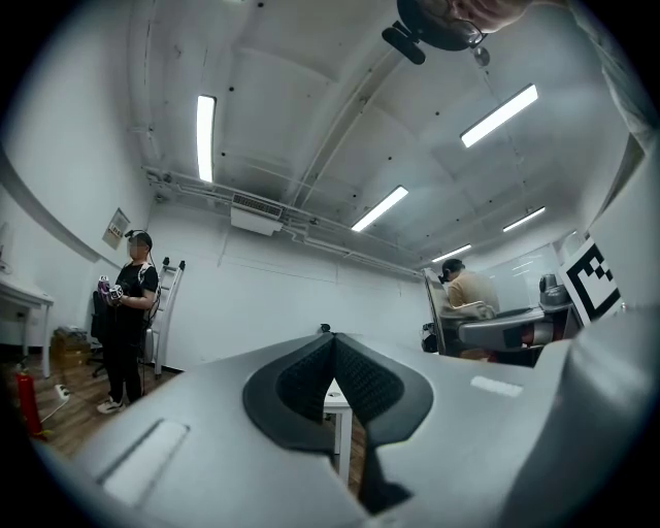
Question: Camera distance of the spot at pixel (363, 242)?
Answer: 9872 millimeters

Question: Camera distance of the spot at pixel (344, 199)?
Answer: 7250 millimeters

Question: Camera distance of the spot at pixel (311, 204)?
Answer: 7541 millimeters

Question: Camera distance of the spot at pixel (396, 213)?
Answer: 8147 millimeters

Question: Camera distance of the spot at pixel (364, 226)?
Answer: 6175 millimeters

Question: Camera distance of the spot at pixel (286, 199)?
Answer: 6705 millimeters

